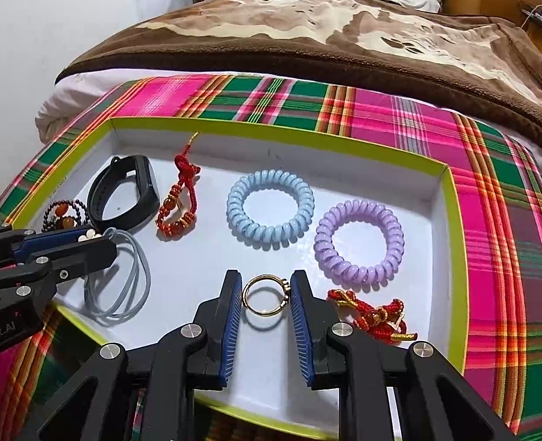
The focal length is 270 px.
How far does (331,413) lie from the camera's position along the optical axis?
9.4cm

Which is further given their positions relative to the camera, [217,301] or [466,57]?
[466,57]

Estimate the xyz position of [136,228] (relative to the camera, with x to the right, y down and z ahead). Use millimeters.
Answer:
(-87, 6, 159)

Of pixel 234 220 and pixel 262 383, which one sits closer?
pixel 262 383

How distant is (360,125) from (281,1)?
125.2cm

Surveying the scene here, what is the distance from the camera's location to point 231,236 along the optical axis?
0.152 m

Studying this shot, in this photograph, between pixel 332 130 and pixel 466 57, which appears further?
pixel 466 57

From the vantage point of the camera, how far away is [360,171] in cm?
16.1

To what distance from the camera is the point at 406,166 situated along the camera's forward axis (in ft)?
0.486

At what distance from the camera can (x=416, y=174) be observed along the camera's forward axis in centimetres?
14.8

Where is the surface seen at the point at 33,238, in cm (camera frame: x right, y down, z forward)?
(-13.3, 1.2, 10.7)

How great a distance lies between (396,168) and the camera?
0.496 ft

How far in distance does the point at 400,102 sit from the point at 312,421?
27.8cm

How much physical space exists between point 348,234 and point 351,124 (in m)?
0.116

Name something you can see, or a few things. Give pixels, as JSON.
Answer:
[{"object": "gold ring", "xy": [264, 301]}]

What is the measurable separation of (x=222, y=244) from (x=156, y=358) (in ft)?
0.296

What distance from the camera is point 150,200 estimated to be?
0.517 feet

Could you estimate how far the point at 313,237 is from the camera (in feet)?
0.489
